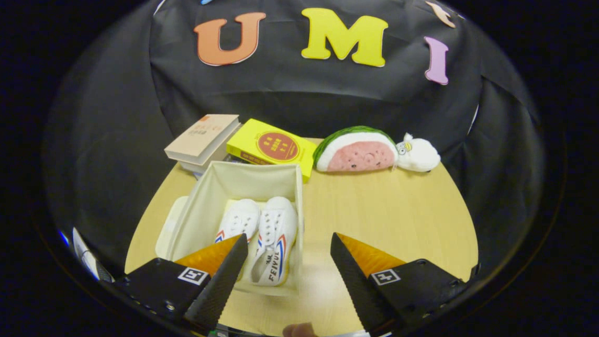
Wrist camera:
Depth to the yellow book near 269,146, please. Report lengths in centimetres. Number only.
47.8
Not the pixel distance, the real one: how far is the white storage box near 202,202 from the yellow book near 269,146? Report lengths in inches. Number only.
10.6
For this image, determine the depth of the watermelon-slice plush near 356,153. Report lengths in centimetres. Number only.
45.6
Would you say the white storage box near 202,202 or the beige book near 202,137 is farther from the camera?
beige book
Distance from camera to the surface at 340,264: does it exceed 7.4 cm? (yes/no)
Yes.
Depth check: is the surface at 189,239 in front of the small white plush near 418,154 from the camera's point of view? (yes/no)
Yes.
